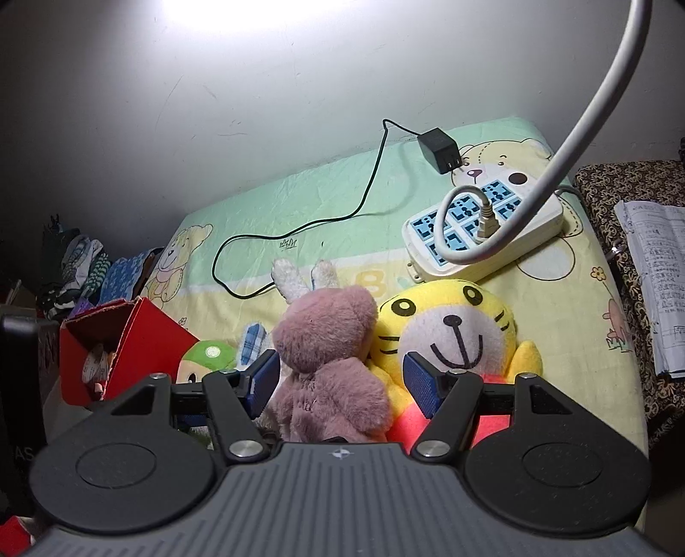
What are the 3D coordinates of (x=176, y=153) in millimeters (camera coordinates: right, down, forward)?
(-365, -273, 595)

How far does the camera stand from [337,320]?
185 mm

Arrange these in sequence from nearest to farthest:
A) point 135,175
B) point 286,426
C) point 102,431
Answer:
point 102,431 → point 286,426 → point 135,175

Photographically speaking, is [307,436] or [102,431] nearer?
[102,431]

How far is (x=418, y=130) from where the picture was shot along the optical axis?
19.77 inches

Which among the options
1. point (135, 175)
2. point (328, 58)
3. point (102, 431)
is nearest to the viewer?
point (102, 431)

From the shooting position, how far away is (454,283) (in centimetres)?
23.1

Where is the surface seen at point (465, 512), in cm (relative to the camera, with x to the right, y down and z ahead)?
(1.9, 3.7, 3.8)

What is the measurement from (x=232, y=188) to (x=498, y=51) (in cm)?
59.3

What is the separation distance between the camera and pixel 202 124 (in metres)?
0.54

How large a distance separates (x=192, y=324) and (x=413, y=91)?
1.666 ft

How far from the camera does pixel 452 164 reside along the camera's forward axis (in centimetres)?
41.1

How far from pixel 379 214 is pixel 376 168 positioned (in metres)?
0.12

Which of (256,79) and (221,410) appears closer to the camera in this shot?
(221,410)

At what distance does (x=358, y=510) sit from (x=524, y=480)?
0.03 metres

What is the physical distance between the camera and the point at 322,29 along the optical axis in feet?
1.25

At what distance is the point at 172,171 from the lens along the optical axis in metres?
0.63

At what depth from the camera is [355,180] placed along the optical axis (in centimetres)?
49.9

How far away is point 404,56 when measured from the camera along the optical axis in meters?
0.40

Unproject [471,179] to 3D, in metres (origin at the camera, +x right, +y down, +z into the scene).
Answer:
(0.172, -0.132, 0.391)

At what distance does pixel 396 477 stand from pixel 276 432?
0.711 ft

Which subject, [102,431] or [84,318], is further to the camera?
[84,318]

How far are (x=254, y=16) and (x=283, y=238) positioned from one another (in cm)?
37.5
